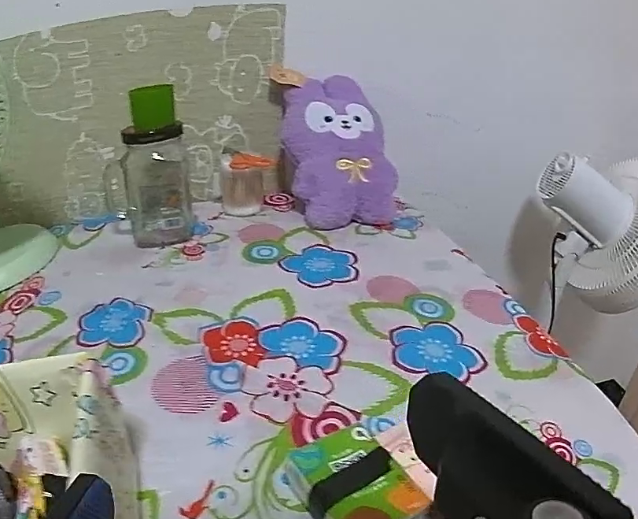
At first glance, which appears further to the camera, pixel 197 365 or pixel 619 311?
pixel 619 311

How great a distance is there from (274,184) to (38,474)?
567 millimetres

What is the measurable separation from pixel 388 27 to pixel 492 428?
0.70m

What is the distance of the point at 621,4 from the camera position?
72.2 centimetres

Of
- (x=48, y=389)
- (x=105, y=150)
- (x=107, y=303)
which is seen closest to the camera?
(x=48, y=389)

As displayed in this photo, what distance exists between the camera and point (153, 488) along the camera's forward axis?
0.849 ft

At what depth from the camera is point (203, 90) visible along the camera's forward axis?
629 mm

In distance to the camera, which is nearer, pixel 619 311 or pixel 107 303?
pixel 107 303

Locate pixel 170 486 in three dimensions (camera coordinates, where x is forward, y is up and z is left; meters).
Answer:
(0.262, -0.136, 0.091)

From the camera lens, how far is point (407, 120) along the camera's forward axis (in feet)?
2.41

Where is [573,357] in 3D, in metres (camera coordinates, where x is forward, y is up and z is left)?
(1.156, -0.234, -0.689)

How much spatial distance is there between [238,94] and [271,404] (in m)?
0.47

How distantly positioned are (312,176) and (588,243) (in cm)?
48.7

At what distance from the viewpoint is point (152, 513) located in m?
0.24

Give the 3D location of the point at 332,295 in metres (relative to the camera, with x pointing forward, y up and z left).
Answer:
(0.462, -0.034, -0.013)

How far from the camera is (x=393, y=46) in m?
0.68

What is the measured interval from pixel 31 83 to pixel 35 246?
0.23 meters

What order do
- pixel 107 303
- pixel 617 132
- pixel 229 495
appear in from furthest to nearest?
pixel 617 132 → pixel 107 303 → pixel 229 495

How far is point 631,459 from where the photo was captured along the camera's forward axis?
282 mm

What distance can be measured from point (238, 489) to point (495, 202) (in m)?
0.74

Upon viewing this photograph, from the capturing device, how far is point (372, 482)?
24.7cm

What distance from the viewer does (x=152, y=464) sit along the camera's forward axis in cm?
27.7

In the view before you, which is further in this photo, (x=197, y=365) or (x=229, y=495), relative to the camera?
(x=197, y=365)
